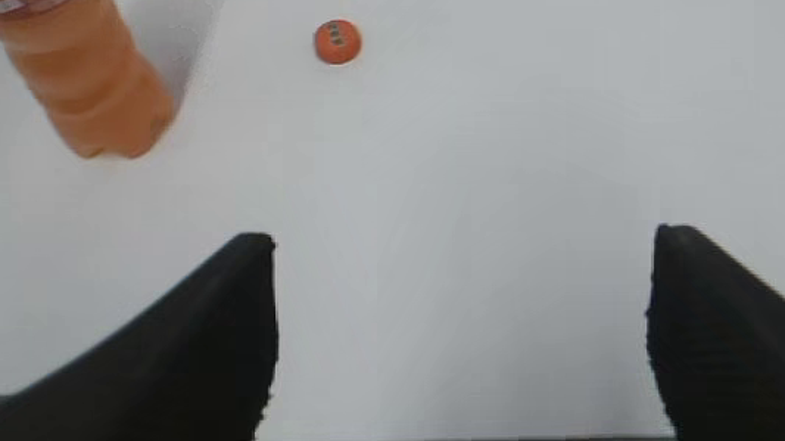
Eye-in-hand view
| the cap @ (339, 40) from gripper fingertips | 0.363 metres |
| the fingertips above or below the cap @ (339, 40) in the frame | below |
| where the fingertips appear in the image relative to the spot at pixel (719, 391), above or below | above |
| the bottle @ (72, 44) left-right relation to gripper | left |
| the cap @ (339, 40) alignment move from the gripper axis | left 0.076 metres, down 0.064 metres |
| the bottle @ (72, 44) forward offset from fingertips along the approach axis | 0.254 metres |
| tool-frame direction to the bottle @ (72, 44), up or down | down |
